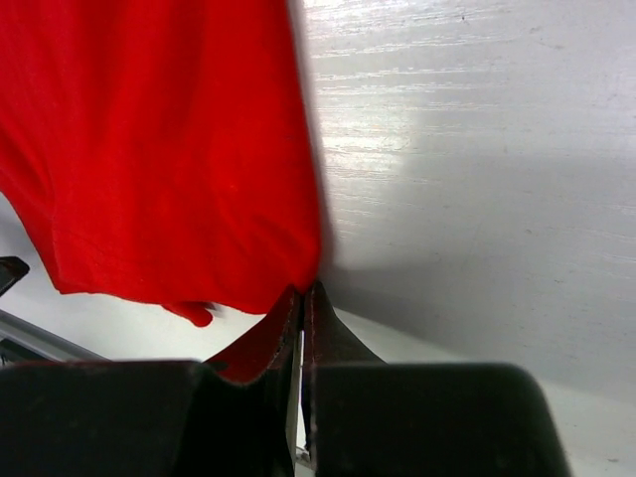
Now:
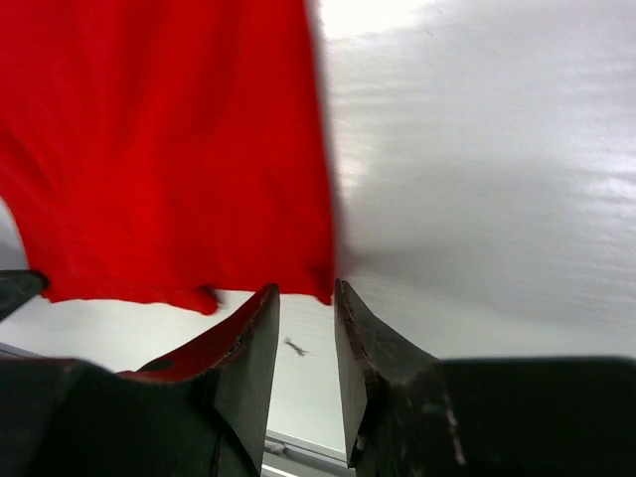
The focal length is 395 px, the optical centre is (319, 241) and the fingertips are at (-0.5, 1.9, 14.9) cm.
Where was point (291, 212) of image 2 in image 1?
[275, 222]
